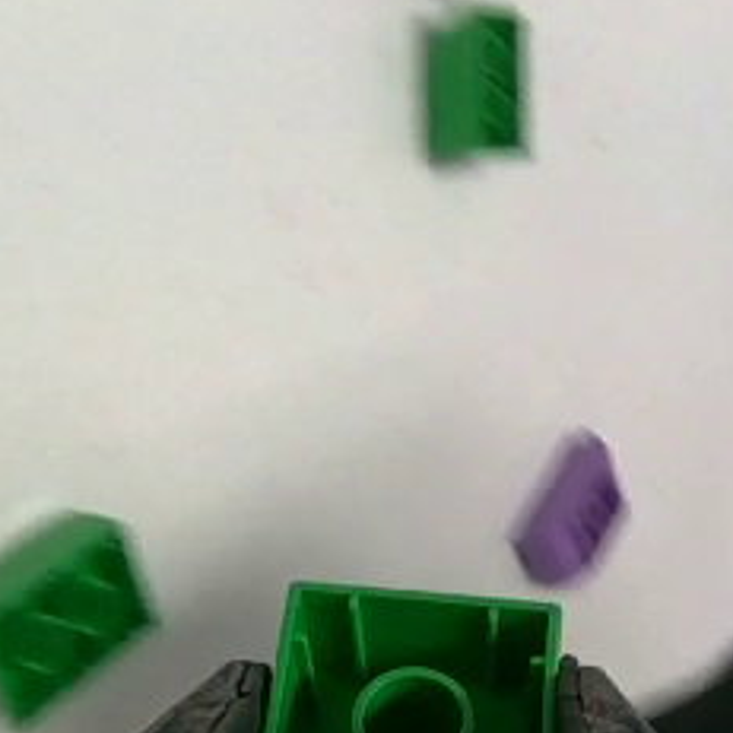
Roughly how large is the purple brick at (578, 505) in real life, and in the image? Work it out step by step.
Real size ~ 6.1 cm
Opposite edges: (534, 580), (609, 455)
Size in the image = sqrt((609 - 534)**2 + (580 - 455)**2) = 146 px
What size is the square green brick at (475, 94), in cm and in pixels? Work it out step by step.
Real size ~ 4.4 cm
Opposite edges: (475, 11), (475, 153)
Size in the image = 153 - 11 = 142 px
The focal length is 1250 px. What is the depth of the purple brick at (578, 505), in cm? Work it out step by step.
Distance = focal length * real size / size in the image = 1250 * 6.1 / 146 = 52.2 cm
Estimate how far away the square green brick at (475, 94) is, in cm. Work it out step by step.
Distance = focal length * real size / size in the image = 1250 * 4.4 / 142 = 38.7 cm
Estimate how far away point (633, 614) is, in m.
0.615
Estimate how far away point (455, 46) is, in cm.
40.4
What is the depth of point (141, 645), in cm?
34.5
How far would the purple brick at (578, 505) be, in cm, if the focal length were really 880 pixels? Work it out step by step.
Distance = focal length * real size / size in the image = 880 * 6.1 / 146 = 36.8 cm
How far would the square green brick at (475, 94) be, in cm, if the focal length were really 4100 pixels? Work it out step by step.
Distance = focal length * real size / size in the image = 4100 * 4.4 / 142 = 127.0 cm
